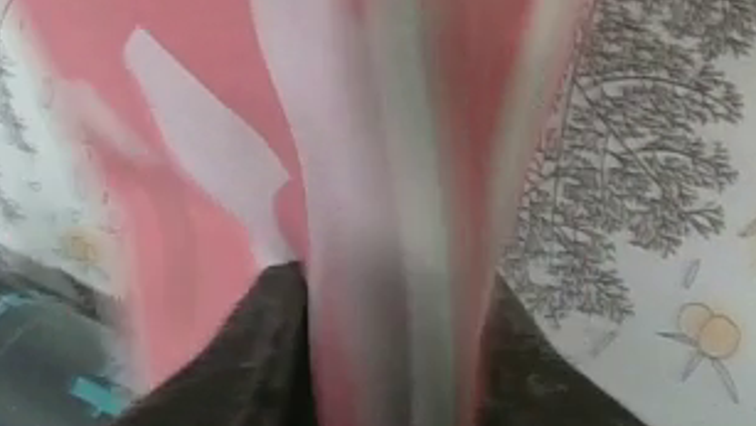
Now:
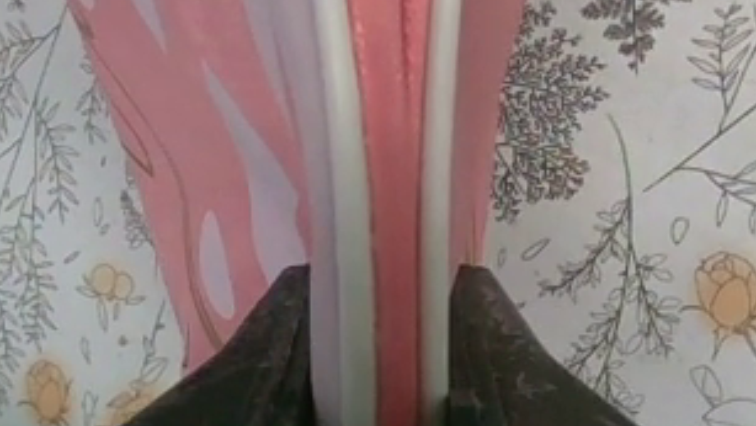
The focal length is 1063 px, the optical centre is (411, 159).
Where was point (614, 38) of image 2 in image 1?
out of view
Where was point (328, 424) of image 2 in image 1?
on the gripper
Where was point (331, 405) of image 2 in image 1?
on the gripper
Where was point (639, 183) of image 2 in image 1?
out of view
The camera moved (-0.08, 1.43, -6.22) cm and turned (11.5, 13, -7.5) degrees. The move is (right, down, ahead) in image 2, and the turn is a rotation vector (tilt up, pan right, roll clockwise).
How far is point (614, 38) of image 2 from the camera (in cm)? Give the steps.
Match in image 1: out of view, so can't triangulate
Depth by eye ~ 28.2 cm
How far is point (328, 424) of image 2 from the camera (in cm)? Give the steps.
Match in image 1: it moves with the camera, so can't triangulate
Depth by eye ~ 9.3 cm
